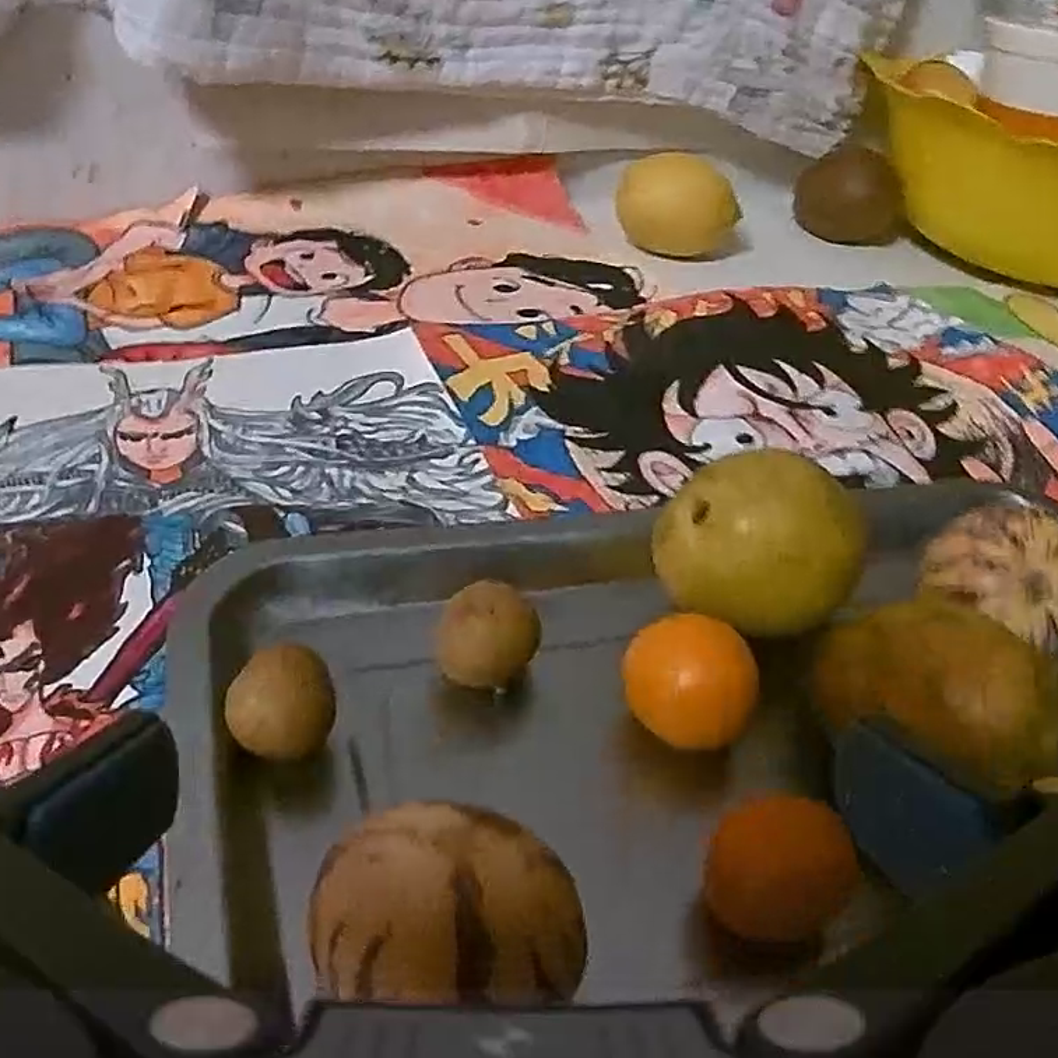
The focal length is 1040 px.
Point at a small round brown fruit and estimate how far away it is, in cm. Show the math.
Position in the image: (284, 691)
Opposite edges: (279, 643), (279, 761)
Apparent span = 761 - 643 = 118 px
Actual span: about 2.8 cm
Depth = focal length * actual span / apparent span = 1040 * 2.8 / 118 = 24.7 cm
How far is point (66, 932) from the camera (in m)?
0.07
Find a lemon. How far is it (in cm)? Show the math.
Position in the image: (672, 199)
Opposite edges: (615, 205), (737, 205)
Apparent span = 737 - 615 = 122 px
Actual span: about 6.3 cm
Depth = focal length * actual span / apparent span = 1040 * 6.3 / 122 = 53.7 cm
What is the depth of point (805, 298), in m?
0.49
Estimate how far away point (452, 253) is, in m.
0.51
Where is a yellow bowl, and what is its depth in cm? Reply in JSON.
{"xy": [1037, 211], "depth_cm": 50.1}
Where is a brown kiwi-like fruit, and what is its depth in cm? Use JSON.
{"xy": [850, 193], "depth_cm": 56.2}
